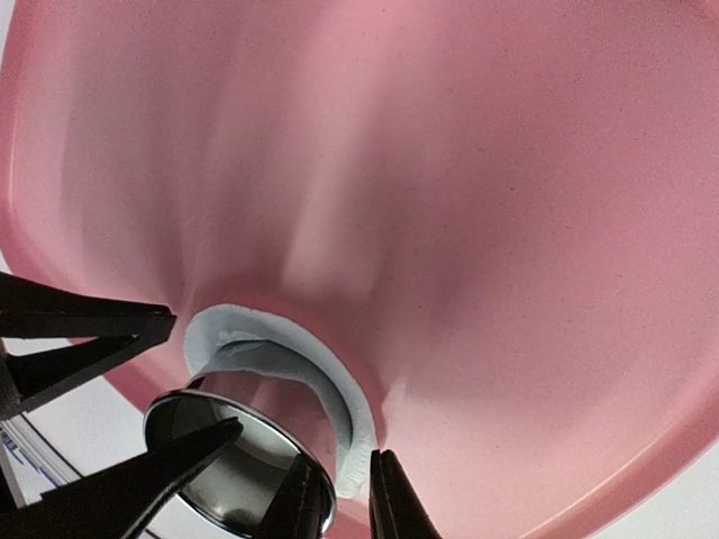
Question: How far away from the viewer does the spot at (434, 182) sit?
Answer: Approximately 87 mm

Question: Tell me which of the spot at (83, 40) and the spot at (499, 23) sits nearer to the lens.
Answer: The spot at (499, 23)

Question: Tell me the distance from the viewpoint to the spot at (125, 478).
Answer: Approximately 67 mm

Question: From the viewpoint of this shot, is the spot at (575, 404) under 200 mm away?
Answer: Yep

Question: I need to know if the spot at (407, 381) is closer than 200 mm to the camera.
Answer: Yep

